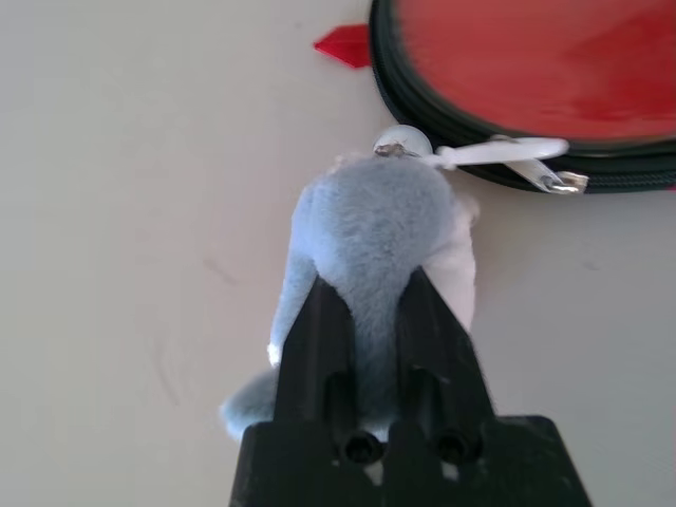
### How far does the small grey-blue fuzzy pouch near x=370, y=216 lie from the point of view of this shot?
About 0.11 meters

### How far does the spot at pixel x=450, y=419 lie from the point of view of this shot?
About 0.07 meters

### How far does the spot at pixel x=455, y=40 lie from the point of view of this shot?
About 0.19 meters

